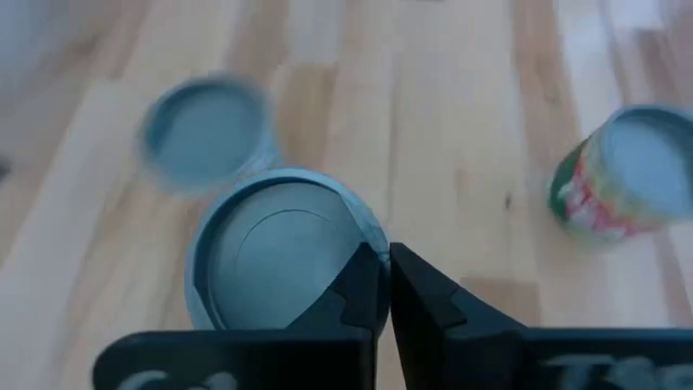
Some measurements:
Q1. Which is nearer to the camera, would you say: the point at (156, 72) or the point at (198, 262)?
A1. The point at (198, 262)

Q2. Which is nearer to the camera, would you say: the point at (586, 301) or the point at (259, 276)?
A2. The point at (259, 276)

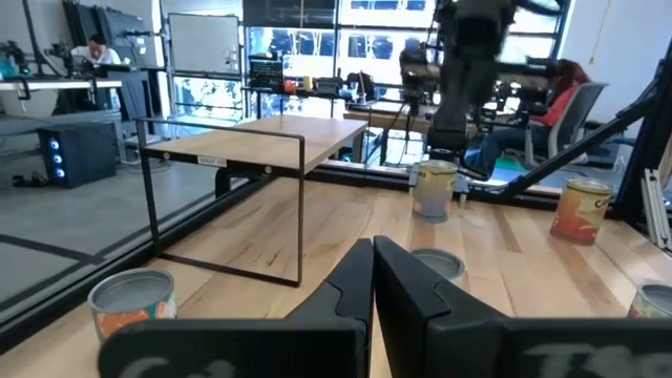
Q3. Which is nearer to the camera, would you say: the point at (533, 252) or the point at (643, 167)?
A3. The point at (533, 252)

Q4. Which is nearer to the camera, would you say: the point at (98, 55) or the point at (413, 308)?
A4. The point at (413, 308)

